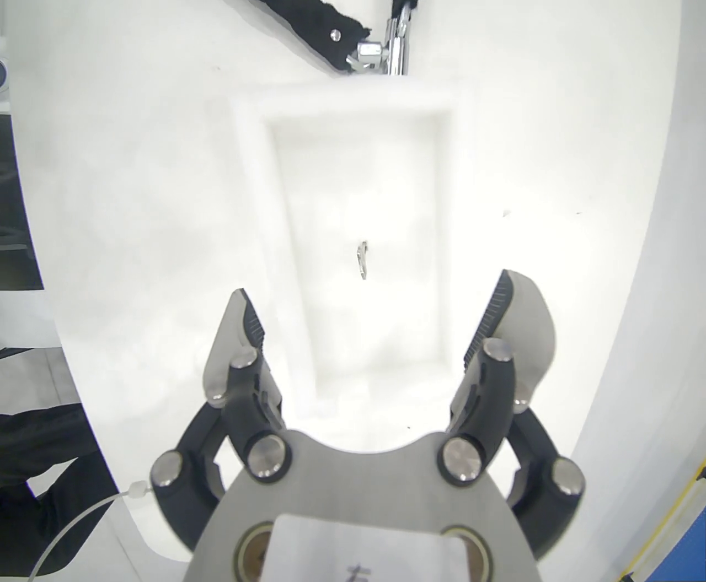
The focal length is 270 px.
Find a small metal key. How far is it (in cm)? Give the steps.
Location: (362, 260)
Edges: (361, 275), (362, 241)
Apparent size = √((362 - 361)² + (275 - 241)²) = 34 px
True size ≈ 2.9 cm
Distance = focal length × true size / apparent size = 270 × 2.9 / 34 = 23.0 cm
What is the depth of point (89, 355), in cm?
23.0
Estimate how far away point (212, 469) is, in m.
0.077
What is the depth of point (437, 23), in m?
0.186
